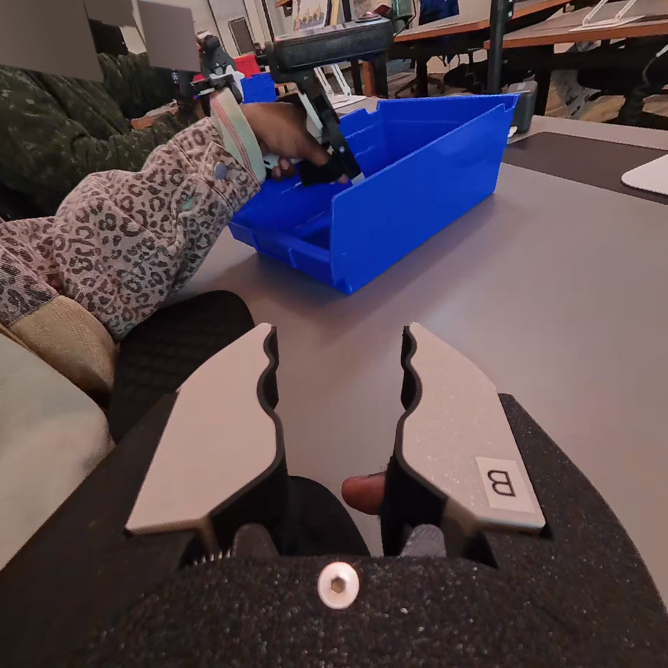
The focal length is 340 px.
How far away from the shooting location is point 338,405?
0.25 metres

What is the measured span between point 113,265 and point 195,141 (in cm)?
13.9

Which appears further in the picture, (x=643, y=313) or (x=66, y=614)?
(x=643, y=313)

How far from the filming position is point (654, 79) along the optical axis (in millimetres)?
1477

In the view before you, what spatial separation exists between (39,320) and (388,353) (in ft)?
0.92

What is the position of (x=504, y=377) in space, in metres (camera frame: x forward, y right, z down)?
(0.233, 0.119, 0.031)

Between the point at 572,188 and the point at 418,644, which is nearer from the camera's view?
the point at 418,644

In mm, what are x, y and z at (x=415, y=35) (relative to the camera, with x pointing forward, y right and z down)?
(2307, 536, -1930)

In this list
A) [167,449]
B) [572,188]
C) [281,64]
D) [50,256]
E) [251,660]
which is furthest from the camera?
[572,188]

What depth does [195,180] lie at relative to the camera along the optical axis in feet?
1.09

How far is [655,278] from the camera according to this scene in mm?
270

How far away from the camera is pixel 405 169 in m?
0.31

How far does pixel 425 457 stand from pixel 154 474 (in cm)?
5.7

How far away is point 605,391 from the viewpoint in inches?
8.19

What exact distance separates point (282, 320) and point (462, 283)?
176 millimetres

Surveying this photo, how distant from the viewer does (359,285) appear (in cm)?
34.9

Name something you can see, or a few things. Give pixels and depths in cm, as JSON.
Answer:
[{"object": "blue bin", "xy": [413, 206], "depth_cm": 34.4}, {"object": "grey table", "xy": [577, 294], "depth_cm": 27.7}]

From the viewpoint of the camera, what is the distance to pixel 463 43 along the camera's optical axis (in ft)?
6.86
